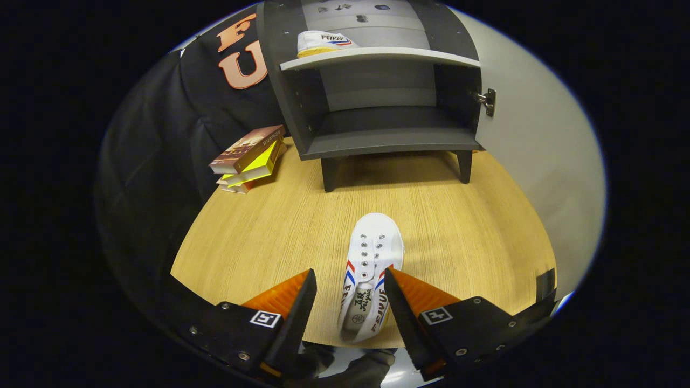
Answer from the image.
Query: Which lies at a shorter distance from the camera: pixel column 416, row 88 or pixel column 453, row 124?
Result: pixel column 453, row 124
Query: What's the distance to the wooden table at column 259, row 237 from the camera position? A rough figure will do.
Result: approximately 13 in
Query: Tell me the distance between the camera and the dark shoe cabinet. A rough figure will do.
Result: approximately 11 in
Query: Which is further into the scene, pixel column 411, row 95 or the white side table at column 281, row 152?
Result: I can't spot any white side table.
